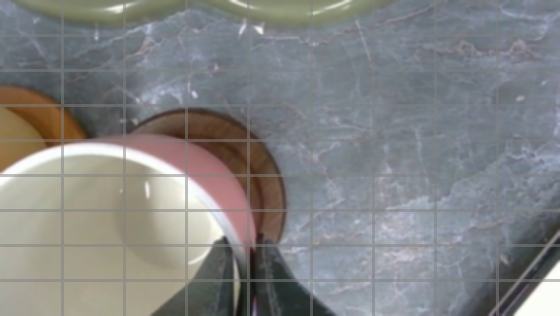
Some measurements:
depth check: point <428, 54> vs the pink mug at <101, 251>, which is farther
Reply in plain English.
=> Of point <428, 54> and the pink mug at <101, 251>, the camera is farther from point <428, 54>.
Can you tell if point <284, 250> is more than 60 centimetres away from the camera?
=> No.
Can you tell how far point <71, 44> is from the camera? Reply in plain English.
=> Seen from the camera, point <71, 44> lies at a depth of 23.3 centimetres.
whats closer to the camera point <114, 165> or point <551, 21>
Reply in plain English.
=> Depth-wise, of point <114, 165> and point <551, 21>, the nearer is point <114, 165>.
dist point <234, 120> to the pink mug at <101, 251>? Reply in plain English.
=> Measured point to point, point <234, 120> and the pink mug at <101, 251> are 8.7 centimetres apart.
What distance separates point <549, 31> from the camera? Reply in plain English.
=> The z-distance from the camera to point <549, 31> is 22.9 centimetres.
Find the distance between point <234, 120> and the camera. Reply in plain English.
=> Point <234, 120> lies at roughly 23.4 centimetres from the camera.
